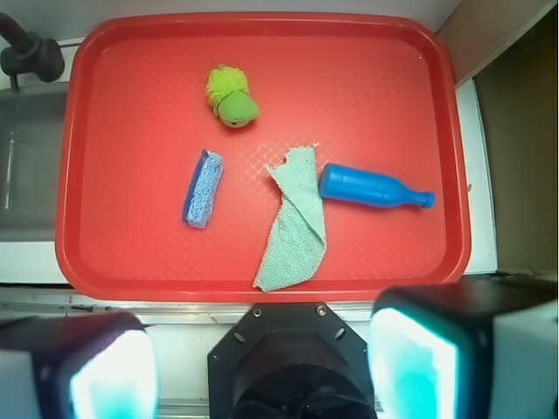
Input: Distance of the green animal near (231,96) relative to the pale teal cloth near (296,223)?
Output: Just about 0.147 m.
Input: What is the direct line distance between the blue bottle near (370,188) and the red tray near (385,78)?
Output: Best guess: 0.140 m.
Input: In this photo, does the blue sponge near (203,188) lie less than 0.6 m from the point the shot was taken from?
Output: Yes
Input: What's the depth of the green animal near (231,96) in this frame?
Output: It's 0.297 m away.
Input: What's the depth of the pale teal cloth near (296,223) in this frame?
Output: 0.296 m, roughly.
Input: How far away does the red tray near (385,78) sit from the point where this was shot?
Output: 0.323 m.
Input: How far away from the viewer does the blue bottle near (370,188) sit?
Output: 0.285 m or so.
